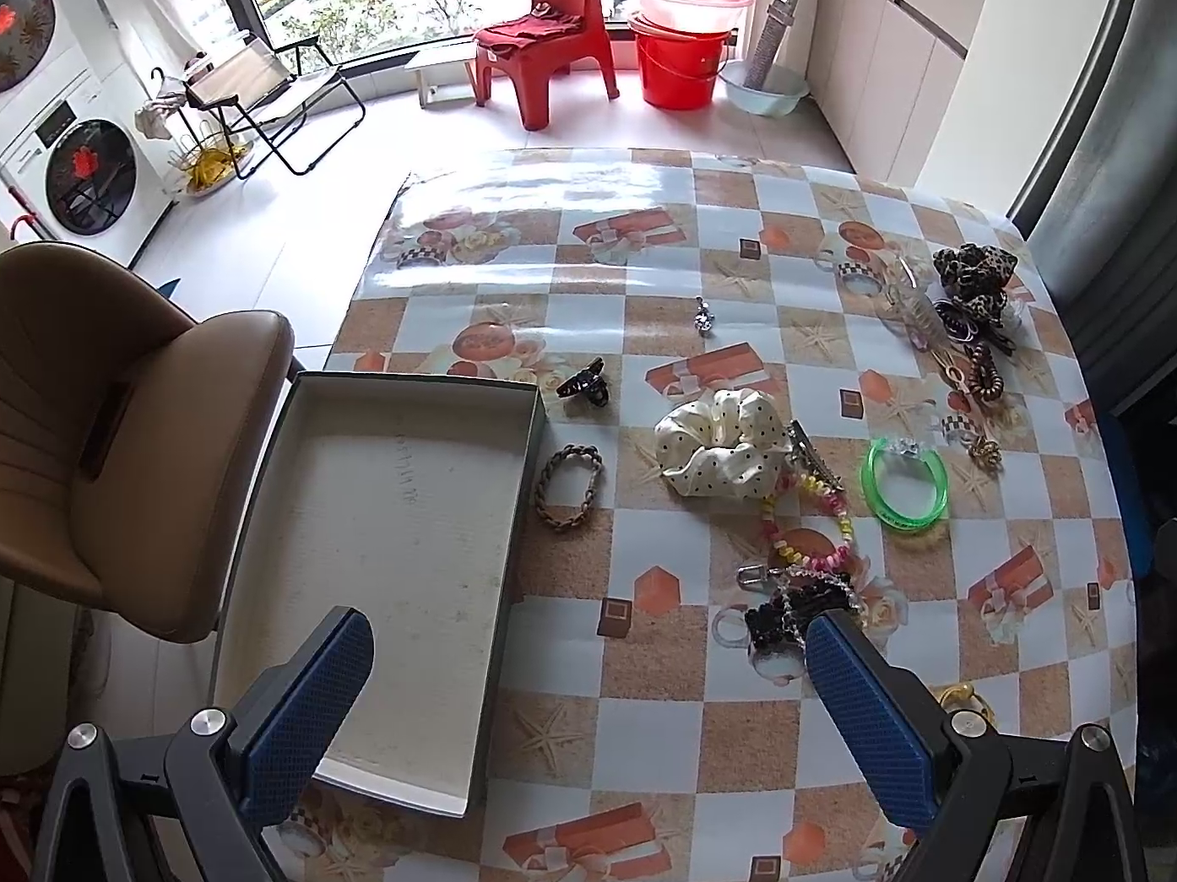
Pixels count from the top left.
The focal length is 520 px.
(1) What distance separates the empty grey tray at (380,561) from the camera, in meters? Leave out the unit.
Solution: 0.347
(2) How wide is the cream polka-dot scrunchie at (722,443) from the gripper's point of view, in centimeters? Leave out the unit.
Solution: 9.8
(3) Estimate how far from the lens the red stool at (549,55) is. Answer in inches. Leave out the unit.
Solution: 49.7
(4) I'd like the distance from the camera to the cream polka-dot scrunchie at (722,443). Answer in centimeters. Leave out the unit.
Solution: 35.2
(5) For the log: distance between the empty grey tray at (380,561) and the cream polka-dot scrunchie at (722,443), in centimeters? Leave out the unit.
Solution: 25.5
